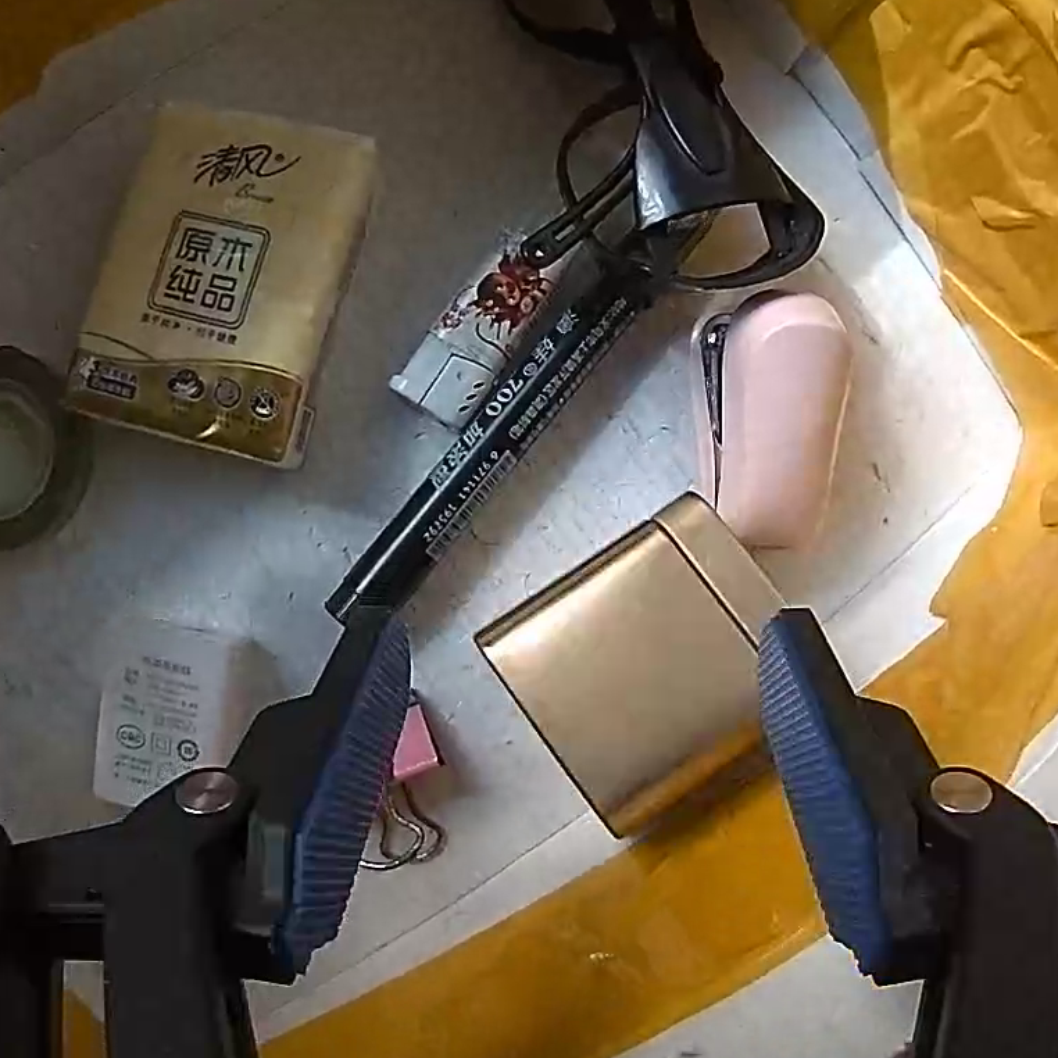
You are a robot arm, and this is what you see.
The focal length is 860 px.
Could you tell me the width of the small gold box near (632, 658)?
4.9 cm.
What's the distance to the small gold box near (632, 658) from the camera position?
14.6 cm.
